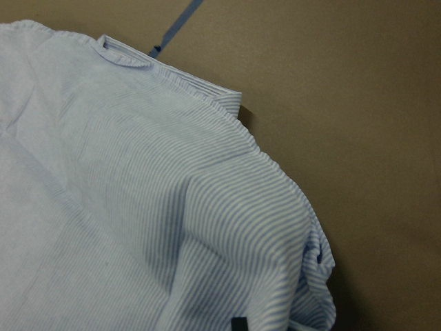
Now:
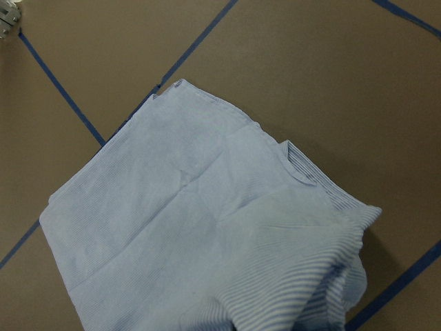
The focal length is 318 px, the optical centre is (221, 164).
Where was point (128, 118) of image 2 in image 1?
hidden
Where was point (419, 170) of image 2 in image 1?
out of view
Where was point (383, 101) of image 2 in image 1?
out of view
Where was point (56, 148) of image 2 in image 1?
out of view
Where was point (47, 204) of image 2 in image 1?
out of view
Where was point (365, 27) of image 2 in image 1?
out of view
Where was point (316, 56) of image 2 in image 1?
out of view
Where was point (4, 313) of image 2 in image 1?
out of view
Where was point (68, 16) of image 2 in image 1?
out of view
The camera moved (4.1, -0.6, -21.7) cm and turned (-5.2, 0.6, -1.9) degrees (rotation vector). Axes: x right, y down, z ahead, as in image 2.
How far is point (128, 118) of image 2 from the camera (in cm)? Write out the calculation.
Match in image 1: hidden, so can't triangulate
Depth by eye: about 48.6 cm
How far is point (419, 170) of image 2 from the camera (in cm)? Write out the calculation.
Match in image 1: out of view, so can't triangulate
Depth by eye: about 33.3 cm
